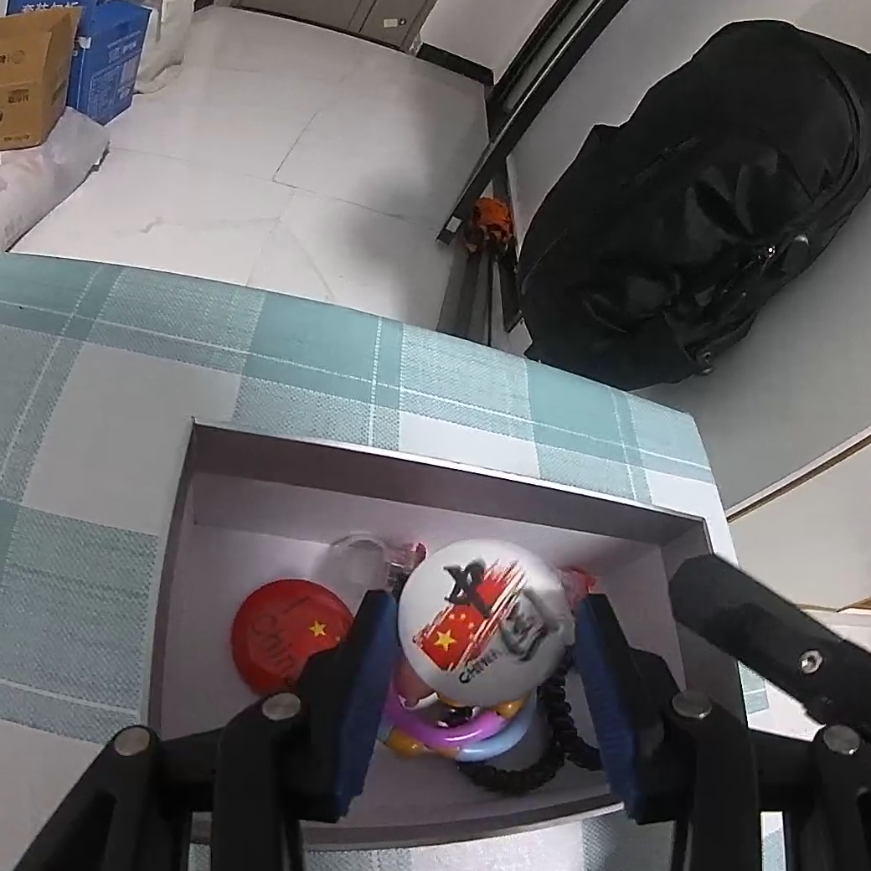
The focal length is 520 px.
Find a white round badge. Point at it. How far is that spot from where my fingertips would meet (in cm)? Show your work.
Where the fingertips would meet: at (482, 617), depth ≈ 13.1 cm
White round badge: at (486, 616), depth ≈ 11.7 cm
Ahead = object depth - fingertip depth = 11.7 - 13.1 = -1.4 cm
Right of the fingertips ≈ 0.1 cm
Down from the fingertips ≈ -0.4 cm
Total distance = √(ahead² + right² + down²) = √((-1.4)² + 0.1² + (-0.4)²) = 1.5 cm
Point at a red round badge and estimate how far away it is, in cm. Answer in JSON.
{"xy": [286, 621], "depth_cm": 15.2}
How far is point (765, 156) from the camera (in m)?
0.285
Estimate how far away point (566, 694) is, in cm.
19.3
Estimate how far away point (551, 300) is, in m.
0.490
